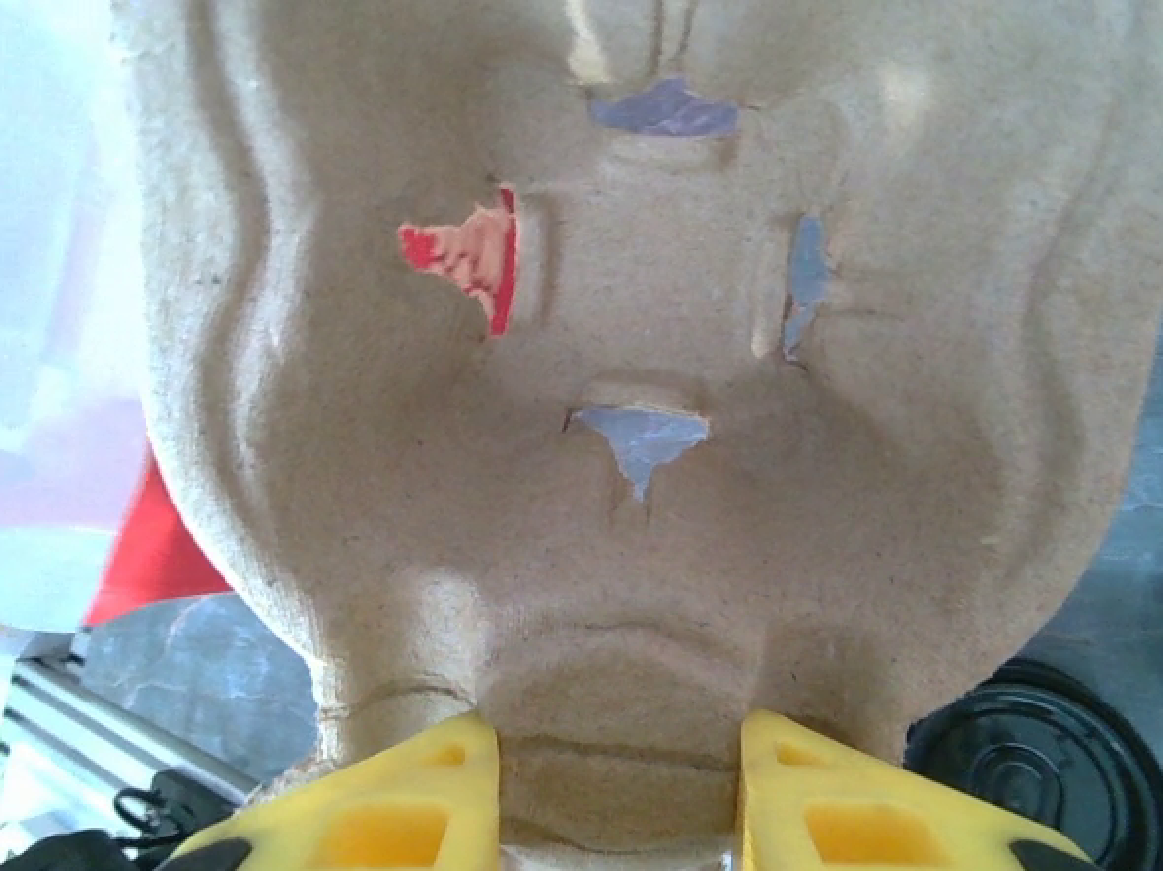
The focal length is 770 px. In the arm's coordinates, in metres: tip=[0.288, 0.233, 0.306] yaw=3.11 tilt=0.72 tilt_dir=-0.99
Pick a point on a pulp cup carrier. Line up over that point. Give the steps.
Pulp cup carrier: at (659, 395)
Where the gripper would land: (630, 756)
Gap right in the picture ≈ -0.004 m
Gap up in the picture ≈ 0.049 m
Picture right, in the arm's axes = (cos(yaw), sin(yaw)) = (cos(3.11), sin(3.11)) = (-1.000, 0.032)
Picture up, in the arm's axes = (-sin(yaw), cos(yaw)) = (-0.032, -1.000)
Move = gap right × picture right + gap up × picture up = -0.004 × (-1.000, 0.032) + 0.049 × (-0.032, -1.000) = (0.002, -0.049) m
Target = tip + move = (0.288, 0.233) + (0.002, -0.049) = (0.290, 0.184) m
Distance to move = √(0.002² + (-0.049)²) = 0.049 m
Lined up already (within 0.02 m)? 0.049 ≥ 0.02, so no
